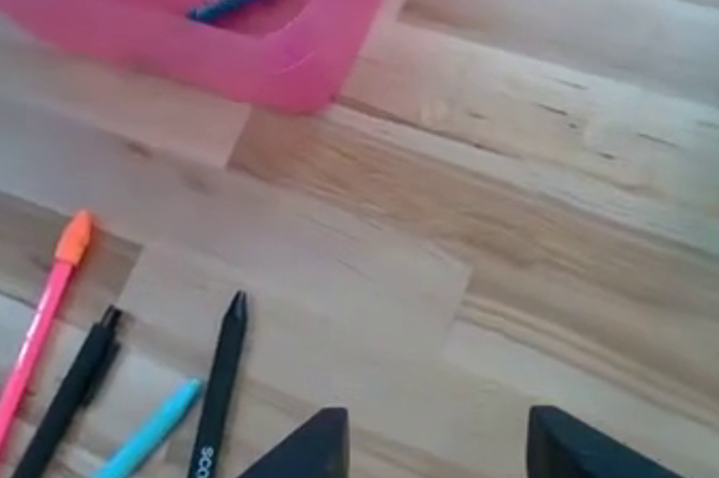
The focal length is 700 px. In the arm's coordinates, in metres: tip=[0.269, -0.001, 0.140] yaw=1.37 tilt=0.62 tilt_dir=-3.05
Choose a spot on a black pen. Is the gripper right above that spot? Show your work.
Black pen: at (99, 348)
Where the gripper would land: (495, 466)
Gap right in the image ≈ -0.162 m
Gap up in the image ≈ 0.047 m
Image right, in the arm's axes = (cos(yaw), sin(yaw)) = (cos(1.37), sin(1.37)) = (0.199, 0.980)
Image up, in the arm's axes = (-sin(yaw), cos(yaw)) = (-0.980, 0.199)
Move = gap right × image right + gap up × image up = -0.162 × (0.199, 0.980) + 0.047 × (-0.980, 0.199) = (-0.078, -0.149) m
New position = tip + move = (0.269, -0.001) + (-0.078, -0.149) = (0.191, -0.150) m
Distance to move = √((-0.078)² + (-0.149)²) = 0.168 m
Lined up (within 0.02 m)? 0.168 ≥ 0.02, so no
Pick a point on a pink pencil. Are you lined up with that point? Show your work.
Pink pencil: at (75, 237)
Where the gripper would land: (495, 466)
Gap right in the image ≈ -0.178 m
Gap up in the image ≈ 0.096 m
Image right, in the arm's axes = (cos(yaw), sin(yaw)) = (cos(1.37), sin(1.37)) = (0.199, 0.980)
Image up, in the arm's axes = (-sin(yaw), cos(yaw)) = (-0.980, 0.199)
Move = gap right × image right + gap up × image up = -0.178 × (0.199, 0.980) + 0.096 × (-0.980, 0.199) = (-0.130, -0.155) m
New position = tip + move = (0.269, -0.001) + (-0.130, -0.155) = (0.139, -0.156) m
Distance to move = √((-0.130)² + (-0.155)²) = 0.202 m
Lined up (within 0.02 m)? 0.202 ≥ 0.02, so no
